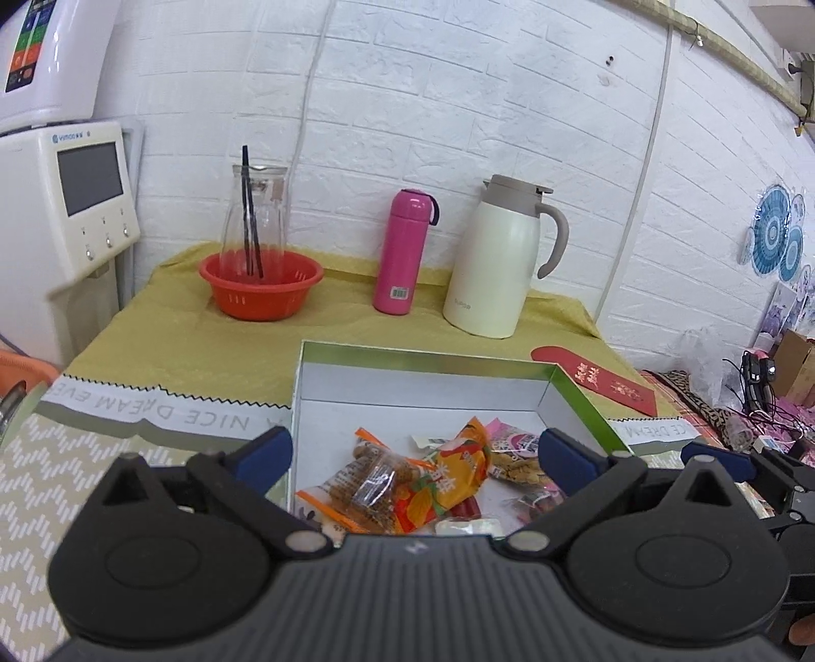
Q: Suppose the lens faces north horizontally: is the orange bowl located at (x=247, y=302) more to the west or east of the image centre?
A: west
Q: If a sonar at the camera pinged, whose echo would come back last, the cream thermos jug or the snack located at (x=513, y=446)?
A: the cream thermos jug
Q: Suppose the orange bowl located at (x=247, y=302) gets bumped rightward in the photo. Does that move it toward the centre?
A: yes
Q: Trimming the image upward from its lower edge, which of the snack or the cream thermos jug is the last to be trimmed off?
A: the cream thermos jug
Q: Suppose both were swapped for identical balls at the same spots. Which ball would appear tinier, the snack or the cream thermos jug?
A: the cream thermos jug
